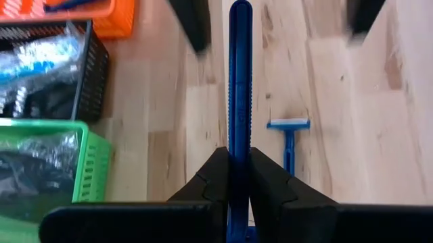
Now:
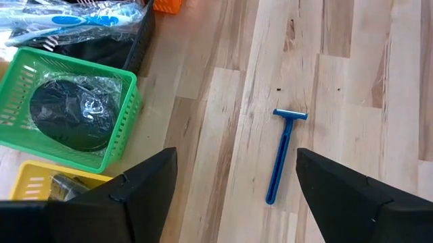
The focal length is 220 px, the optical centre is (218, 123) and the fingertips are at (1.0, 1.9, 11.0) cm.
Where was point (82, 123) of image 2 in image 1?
[42, 192]
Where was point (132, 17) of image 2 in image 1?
[69, 54]
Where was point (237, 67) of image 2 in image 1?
[213, 80]
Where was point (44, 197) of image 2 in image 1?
out of view
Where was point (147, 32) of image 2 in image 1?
[99, 65]
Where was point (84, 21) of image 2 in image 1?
[15, 75]
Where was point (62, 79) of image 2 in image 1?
[1, 151]
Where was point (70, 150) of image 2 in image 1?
[36, 228]
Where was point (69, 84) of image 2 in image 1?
[11, 155]
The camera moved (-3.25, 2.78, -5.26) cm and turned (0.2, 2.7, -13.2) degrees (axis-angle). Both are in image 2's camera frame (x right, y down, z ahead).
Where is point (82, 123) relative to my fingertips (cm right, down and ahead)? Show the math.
Same point in image 1: (42, 192)
Lens distortion: small
Corrected for the turn = (42, 192) rotated by (-0.2, -2.7, 13.2) degrees = (12, 151)
Shift in x = 12 − 82 = -70 px
Pixels from centre = 12 − 218 = -206 px
Depth = (focal length × move right − pixels from centre × move ahead) / shift = (220 × (-3.25) − (-206) × (-5.26)) / (-70) = (-715 − 1083.56) / (-70) = -1798.56 / (-70) = 25.7 cm
Right of the camera = (x − centre x) × depth / focal length = (82 − 218) × 25.7 / 220 = -15.9 cm
Down from the camera = (y − centre y) × depth / focal length = (123 − 123) × 25.7 / 220 = 0.0 cm
From the fingertips = (right, down, depth) − fingertips = (-15.9, 0.0, 25.7) − (1.0, 1.9, 11.0) = (-16.9, -1.9, 14.7) cm
Would the fingertips close on that exact spot? no
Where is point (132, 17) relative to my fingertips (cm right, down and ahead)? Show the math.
Same point in image 1: (69, 54)
Lens distortion: small
Corrected for the turn = (69, 54) rotated by (-0.2, -2.7, 13.2) degrees = (74, 18)
Shift in x = 74 − 132 = -58 px
Pixels from centre = 74 − 218 = -144 px
Depth = (focal length × move right − pixels from centre × move ahead) / shift = (220 × (-3.25) − (-144) × (-5.26)) / (-58) = (-715 − 757.44) / (-58) = -1472.44 / (-58) = 25.4 cm
Right of the camera ≈ -10.0 cm
Down from the camera ≈ -12.4 cm
From the fingertips = (right, down, depth) − fingertips = (-10.0, -12.4, 25.4) − (1.0, 1.9, 11.0) = (-11.0, -14.3, 14.4) cm
Would the fingertips close on that exact spot? no
